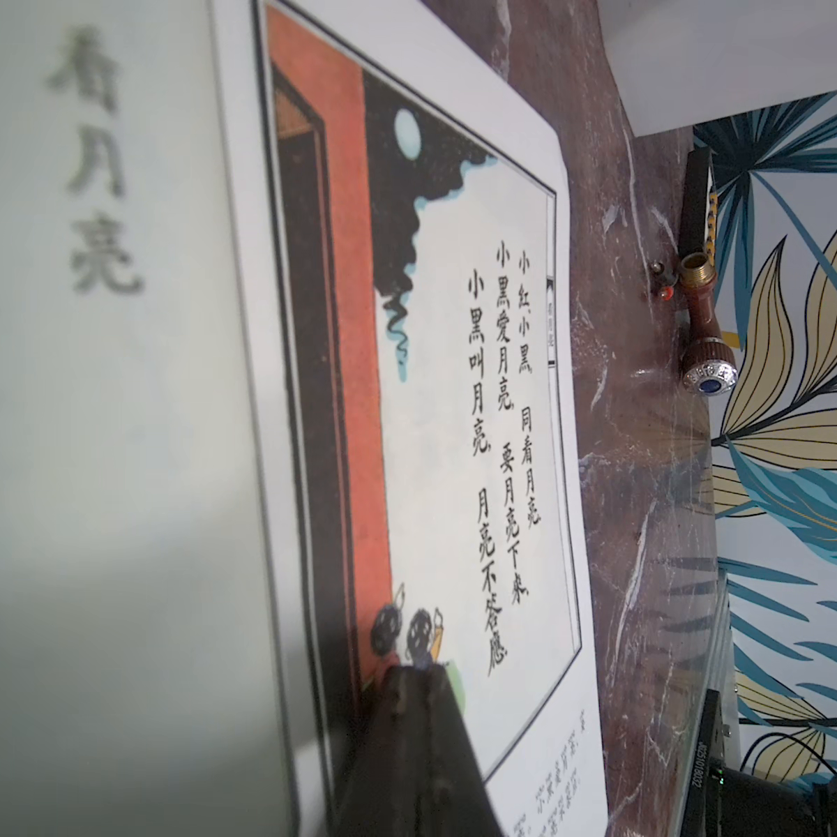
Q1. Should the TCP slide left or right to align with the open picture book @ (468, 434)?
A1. right

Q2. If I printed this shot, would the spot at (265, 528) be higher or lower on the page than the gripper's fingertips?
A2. higher

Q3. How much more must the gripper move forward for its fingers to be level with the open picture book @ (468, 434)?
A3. 0.046 m

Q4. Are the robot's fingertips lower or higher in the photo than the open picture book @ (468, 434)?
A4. lower

